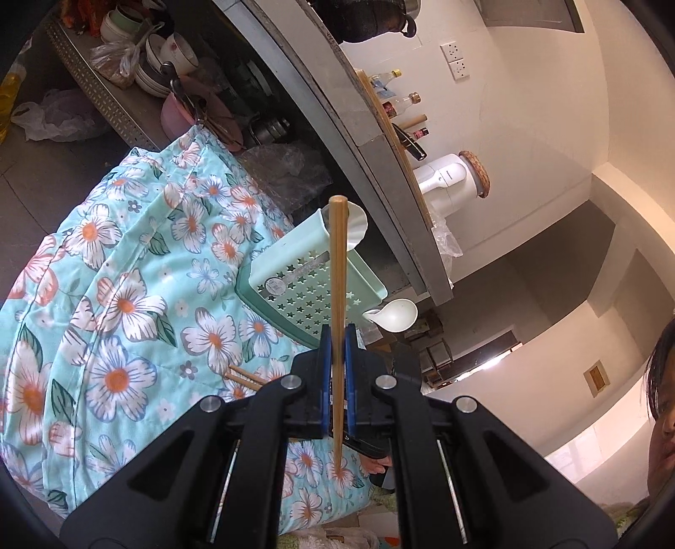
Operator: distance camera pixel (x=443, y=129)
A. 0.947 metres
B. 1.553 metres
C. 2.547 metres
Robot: A. 0.947 metres
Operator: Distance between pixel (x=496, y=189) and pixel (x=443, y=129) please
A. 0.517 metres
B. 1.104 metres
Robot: A. 0.517 metres
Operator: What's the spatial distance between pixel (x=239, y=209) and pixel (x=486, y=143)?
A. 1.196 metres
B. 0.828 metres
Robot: A. 1.196 metres
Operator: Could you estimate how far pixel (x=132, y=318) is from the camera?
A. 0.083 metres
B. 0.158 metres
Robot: B. 0.158 metres
